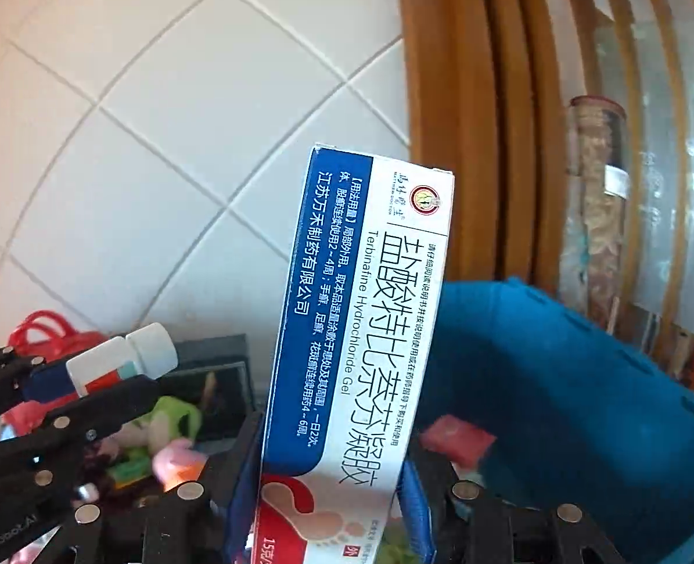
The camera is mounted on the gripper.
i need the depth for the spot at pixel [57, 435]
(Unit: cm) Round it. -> It's roughly 9 centimeters from the lens.
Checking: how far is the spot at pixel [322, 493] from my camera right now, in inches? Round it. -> Around 3 inches.
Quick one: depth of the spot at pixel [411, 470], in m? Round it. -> The depth is 0.09 meters.
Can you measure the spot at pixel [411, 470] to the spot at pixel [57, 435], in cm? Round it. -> 12 centimeters or so.
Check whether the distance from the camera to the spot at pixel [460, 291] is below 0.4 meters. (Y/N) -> N
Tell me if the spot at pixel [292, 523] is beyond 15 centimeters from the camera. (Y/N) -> N
